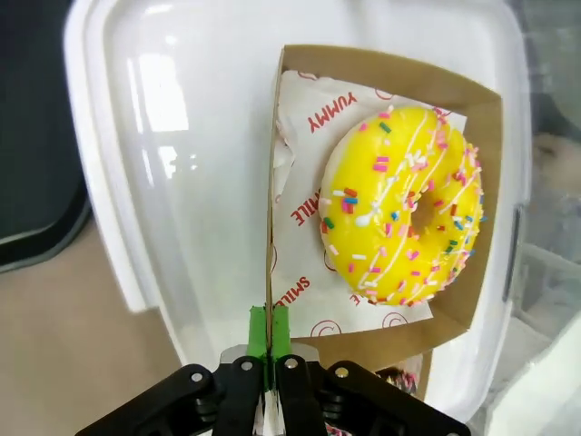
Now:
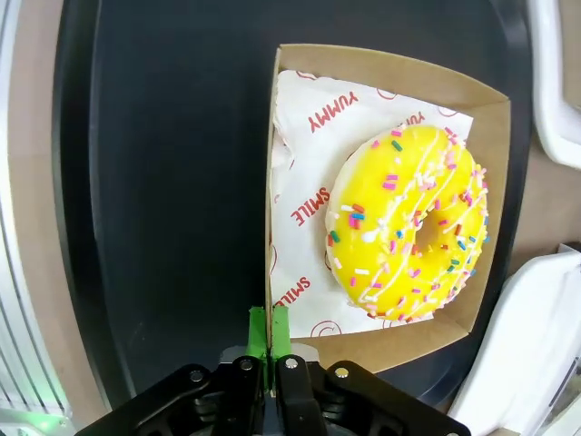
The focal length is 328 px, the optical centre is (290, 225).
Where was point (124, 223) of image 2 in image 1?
out of view
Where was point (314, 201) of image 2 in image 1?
moved
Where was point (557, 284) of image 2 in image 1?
[321, 21]
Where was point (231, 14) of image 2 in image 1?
out of view
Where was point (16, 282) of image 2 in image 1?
out of view
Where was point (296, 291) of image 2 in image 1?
moved
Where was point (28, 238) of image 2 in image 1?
out of view
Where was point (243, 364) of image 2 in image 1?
on the gripper
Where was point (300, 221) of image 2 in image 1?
moved
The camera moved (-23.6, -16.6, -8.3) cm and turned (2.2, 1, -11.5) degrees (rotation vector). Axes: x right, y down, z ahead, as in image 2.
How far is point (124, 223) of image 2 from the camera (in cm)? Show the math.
In image 1: out of view, so can't triangulate
Depth ≈ 13.8 cm
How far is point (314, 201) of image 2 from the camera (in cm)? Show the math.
In image 1: it moved, so can't triangulate
Depth ≈ 14.0 cm
